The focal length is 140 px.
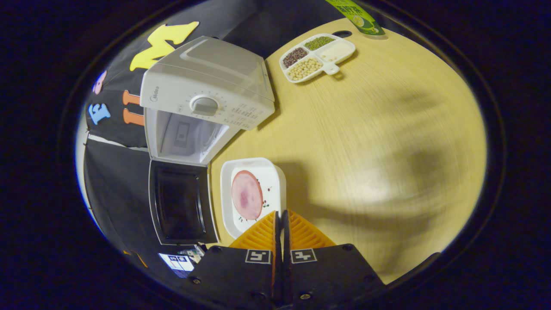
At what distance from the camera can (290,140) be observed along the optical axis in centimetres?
22.4

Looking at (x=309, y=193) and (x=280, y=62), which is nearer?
(x=309, y=193)

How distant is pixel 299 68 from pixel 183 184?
21.22 inches

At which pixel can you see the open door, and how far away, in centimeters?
[178, 206], 37.2 centimeters

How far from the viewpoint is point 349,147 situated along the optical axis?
153mm

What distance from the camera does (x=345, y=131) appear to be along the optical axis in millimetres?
158

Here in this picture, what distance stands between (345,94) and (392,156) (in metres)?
0.12

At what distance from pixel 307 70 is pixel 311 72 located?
1.5 centimetres

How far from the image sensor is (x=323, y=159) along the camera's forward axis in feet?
0.58

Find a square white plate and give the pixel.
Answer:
(270,176)

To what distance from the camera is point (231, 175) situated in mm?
255

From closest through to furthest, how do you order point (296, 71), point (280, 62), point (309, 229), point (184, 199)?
point (309, 229), point (296, 71), point (280, 62), point (184, 199)

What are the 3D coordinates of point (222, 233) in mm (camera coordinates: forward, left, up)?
(385, 196, -299)

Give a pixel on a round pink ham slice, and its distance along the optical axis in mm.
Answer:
(246, 194), 216 mm

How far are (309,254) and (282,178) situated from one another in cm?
10.0

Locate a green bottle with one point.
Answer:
(355,15)

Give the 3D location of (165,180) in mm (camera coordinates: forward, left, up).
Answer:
(364, 404, -90)

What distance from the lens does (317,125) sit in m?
0.19

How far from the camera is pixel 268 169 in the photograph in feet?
0.62

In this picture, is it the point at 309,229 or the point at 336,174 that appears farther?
the point at 336,174

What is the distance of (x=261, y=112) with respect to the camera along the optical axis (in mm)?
232
